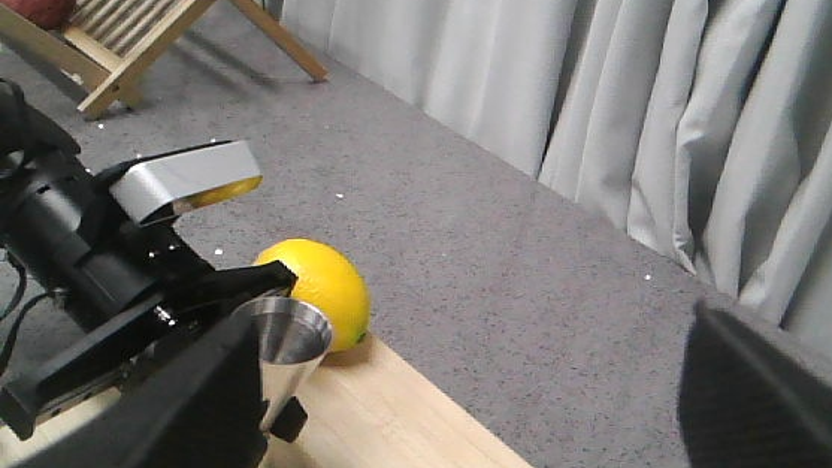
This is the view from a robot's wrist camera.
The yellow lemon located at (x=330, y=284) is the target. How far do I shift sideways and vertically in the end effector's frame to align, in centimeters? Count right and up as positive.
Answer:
(-9.2, -16.2)
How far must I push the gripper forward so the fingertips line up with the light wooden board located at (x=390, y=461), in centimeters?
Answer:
24.1
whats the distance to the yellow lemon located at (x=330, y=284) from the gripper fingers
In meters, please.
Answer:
0.361
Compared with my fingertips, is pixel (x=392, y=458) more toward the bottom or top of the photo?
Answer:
bottom
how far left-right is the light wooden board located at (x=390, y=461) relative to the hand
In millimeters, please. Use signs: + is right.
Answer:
-51
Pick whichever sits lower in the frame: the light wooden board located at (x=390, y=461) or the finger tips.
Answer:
the light wooden board located at (x=390, y=461)
